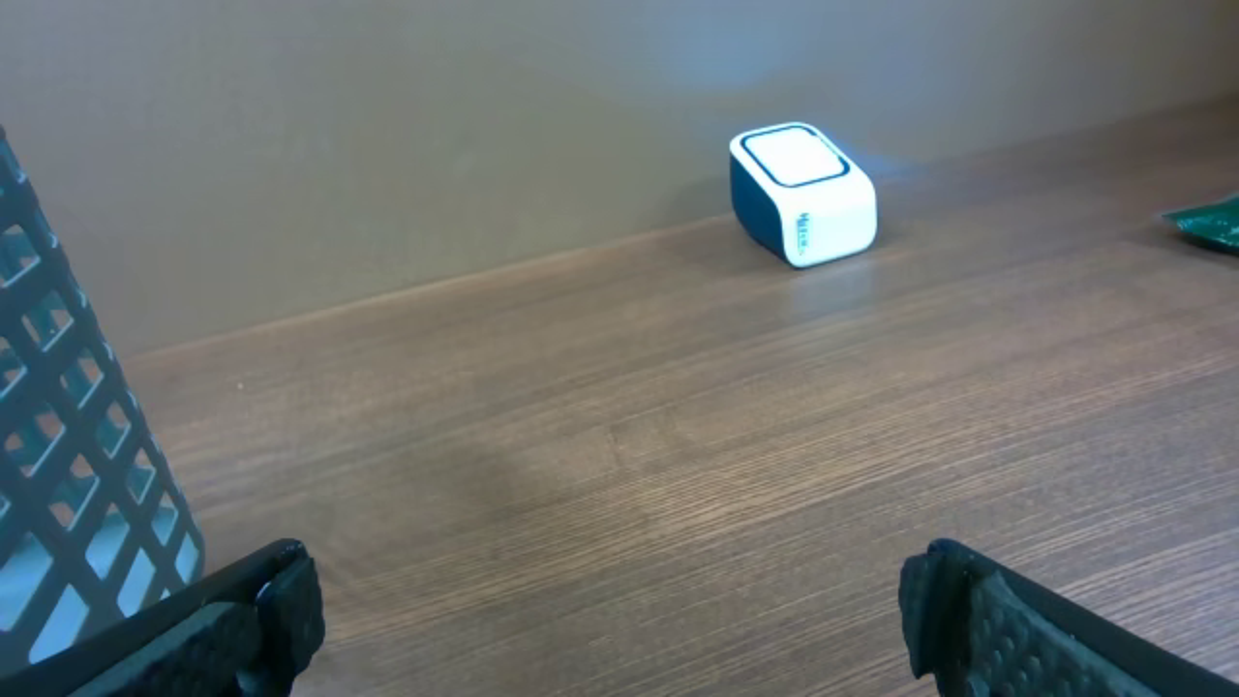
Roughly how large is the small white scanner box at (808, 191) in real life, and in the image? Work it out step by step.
Physical size ≈ 11.6 cm
Opposite edges: (734, 210), (865, 177)
Size in the image = sqrt((865 - 734)^2 + (210 - 177)^2) = 135 px
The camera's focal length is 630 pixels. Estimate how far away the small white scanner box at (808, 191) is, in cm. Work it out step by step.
Distance = focal length * physical size / size in the image = 630 * 11.6 / 135 = 54.1 cm
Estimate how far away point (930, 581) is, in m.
0.093
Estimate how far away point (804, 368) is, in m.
0.408
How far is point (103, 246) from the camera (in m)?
0.511
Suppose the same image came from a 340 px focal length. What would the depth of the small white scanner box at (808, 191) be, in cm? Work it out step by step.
Distance = focal length * physical size / size in the image = 340 * 11.6 / 135 = 29.2 cm
